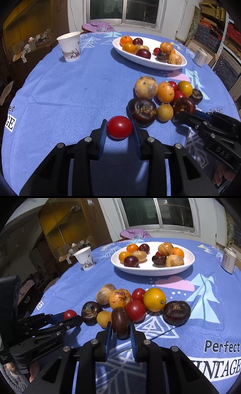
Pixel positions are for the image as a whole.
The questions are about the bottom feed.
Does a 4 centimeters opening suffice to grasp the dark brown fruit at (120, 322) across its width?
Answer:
yes
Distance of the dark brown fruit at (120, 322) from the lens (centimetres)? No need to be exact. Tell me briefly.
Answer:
In camera coordinates, the dark brown fruit at (120, 322) has a depth of 11 centimeters.
